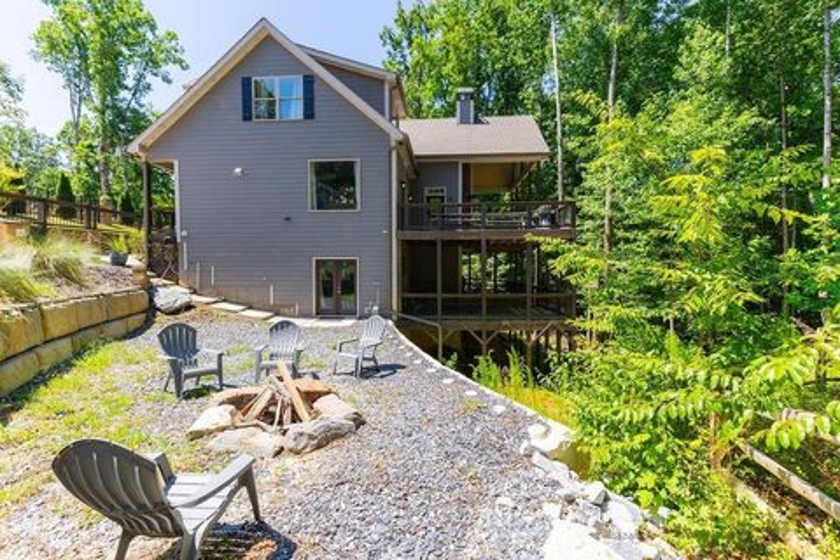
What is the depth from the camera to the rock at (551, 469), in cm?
416.6
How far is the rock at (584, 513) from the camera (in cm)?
349.3
